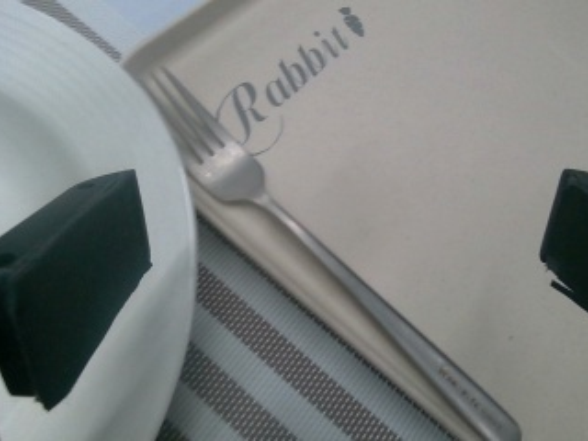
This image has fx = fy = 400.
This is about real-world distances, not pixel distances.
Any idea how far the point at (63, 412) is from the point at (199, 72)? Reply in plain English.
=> It's about 14.1 centimeters.
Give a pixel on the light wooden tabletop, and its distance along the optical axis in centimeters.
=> I can't find the light wooden tabletop in this picture.
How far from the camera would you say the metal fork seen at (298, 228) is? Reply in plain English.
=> About 16.0 centimeters.
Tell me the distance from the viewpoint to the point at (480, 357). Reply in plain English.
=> Its depth is about 15.0 centimeters.
